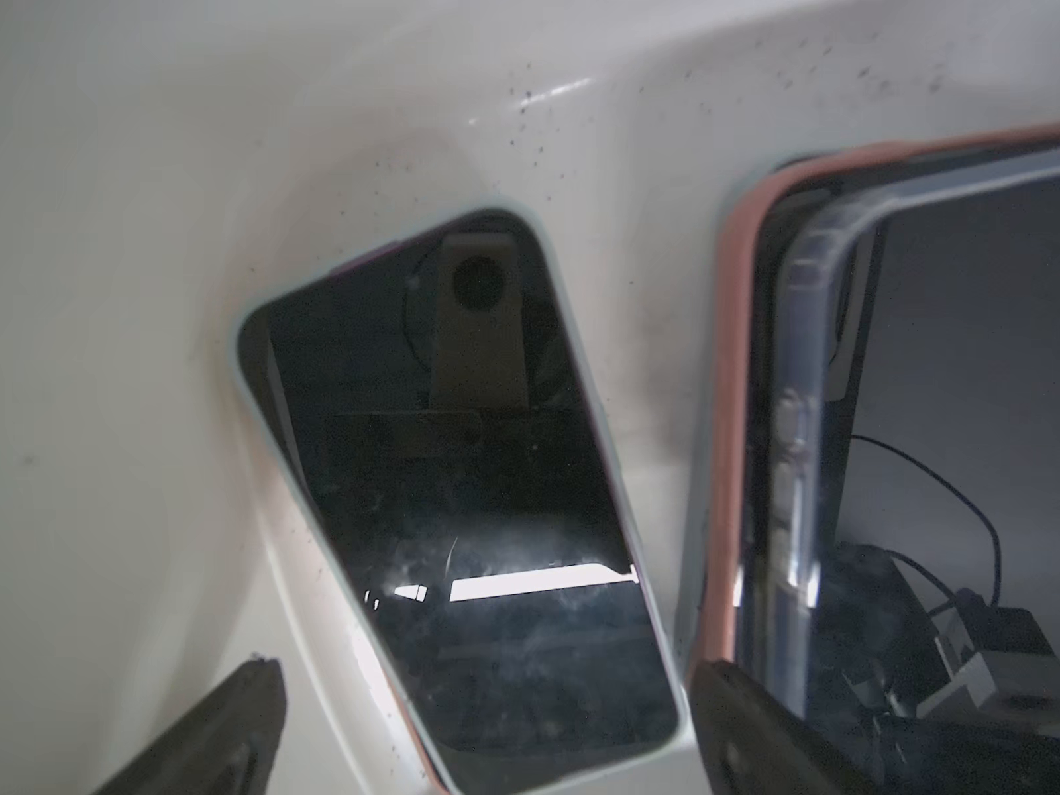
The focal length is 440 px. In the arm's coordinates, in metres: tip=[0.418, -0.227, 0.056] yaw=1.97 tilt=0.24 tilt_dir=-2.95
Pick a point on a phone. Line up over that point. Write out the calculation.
Phone: at (442, 483)
Going straight down, the gripper lands at: (465, 575)
Error right in the image ≈ -0.005 m
Error up in the image ≈ 0.026 m
Image right, in the arm's axes = (cos(yaw), sin(yaw)) = (cos(1.97), sin(1.97)) = (-0.389, 0.921)
Image up, in the arm's axes = (-sin(yaw), cos(yaw)) = (-0.921, -0.389)
Move = error right × image right + error up × image up = -0.005 × (-0.389, 0.921) + 0.026 × (-0.921, -0.389) = (-0.022, -0.015) m
Goal = tip + move = (0.418, -0.227) + (-0.022, -0.015) = (0.396, -0.242) m
Distance to move = √((-0.022)² + (-0.015)²) = 0.027 m
Lined up before the move (within 0.02 m)? 0.027 ≥ 0.02, so no
